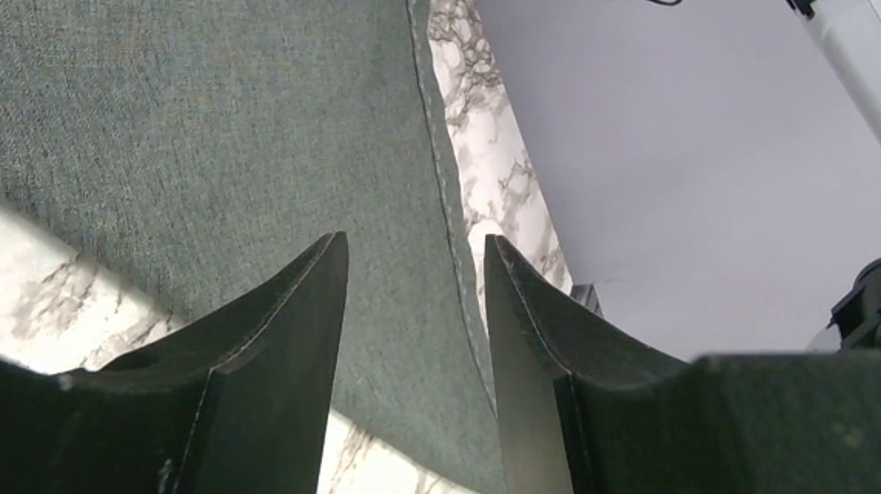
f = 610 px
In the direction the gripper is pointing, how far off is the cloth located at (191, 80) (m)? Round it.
0.13 metres
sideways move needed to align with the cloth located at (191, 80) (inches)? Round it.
left: 4 inches
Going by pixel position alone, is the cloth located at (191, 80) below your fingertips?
no
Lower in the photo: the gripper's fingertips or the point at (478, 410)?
the point at (478, 410)
